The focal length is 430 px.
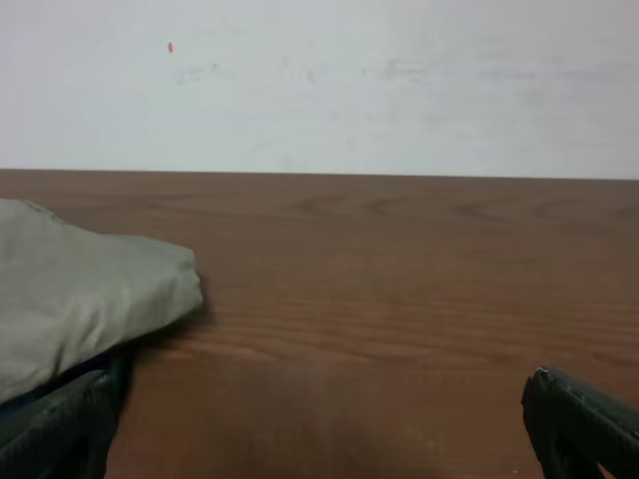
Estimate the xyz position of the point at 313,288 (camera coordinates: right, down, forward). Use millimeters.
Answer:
(-6, 44, 392)

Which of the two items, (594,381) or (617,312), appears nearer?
(594,381)

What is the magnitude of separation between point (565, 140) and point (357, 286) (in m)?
0.396

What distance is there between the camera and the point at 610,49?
20.66 inches

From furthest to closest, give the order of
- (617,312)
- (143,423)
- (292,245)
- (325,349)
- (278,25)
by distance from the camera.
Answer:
(278,25), (292,245), (617,312), (325,349), (143,423)

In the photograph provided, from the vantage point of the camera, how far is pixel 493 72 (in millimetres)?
542

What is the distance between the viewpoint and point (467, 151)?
0.594 metres

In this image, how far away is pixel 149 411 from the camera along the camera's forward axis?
280 millimetres

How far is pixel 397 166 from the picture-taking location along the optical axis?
0.608m

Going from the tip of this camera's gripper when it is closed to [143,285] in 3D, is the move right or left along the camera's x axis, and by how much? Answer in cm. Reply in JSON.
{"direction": "left", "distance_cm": 11.5}

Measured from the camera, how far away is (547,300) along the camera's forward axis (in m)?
0.380

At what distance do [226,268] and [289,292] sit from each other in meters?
0.072

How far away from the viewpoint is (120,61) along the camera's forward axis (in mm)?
550

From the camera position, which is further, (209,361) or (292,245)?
(292,245)

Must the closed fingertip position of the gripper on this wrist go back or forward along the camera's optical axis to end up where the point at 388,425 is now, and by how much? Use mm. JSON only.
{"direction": "forward", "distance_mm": 178}

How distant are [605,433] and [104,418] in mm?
95

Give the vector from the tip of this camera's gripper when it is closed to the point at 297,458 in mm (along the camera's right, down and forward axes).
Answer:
(-13, 95, 158)

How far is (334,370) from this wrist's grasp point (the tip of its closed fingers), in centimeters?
22.4

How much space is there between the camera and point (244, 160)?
2.001ft

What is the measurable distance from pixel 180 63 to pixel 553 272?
49.6 cm

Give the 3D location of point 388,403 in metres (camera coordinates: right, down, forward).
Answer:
(0.045, 0.109, 0.287)

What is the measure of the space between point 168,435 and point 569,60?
23.39 inches

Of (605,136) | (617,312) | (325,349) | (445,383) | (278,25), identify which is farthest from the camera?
(605,136)

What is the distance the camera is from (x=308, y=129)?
0.585 metres

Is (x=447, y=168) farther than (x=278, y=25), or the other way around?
(x=447, y=168)

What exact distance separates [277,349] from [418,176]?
37.6cm

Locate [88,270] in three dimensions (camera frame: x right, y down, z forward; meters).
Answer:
(-0.154, 0.021, 0.288)
